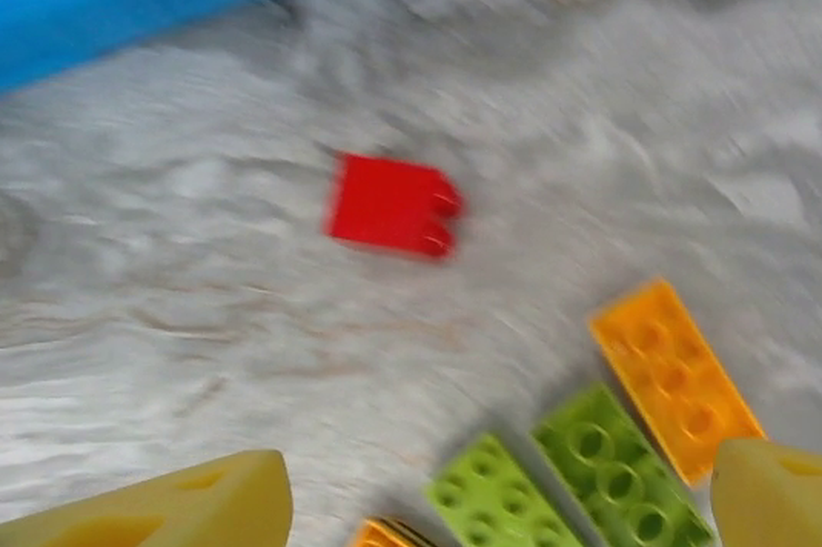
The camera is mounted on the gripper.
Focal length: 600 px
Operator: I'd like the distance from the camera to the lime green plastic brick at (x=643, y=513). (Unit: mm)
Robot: 199 mm
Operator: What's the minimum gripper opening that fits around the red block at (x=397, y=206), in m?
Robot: 0.031 m
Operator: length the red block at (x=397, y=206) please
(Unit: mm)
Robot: 46 mm
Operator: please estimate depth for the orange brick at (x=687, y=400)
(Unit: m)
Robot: 0.204 m
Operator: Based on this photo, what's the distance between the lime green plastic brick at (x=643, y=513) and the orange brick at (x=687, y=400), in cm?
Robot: 4.1 cm
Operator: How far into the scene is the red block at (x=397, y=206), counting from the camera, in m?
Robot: 0.214 m
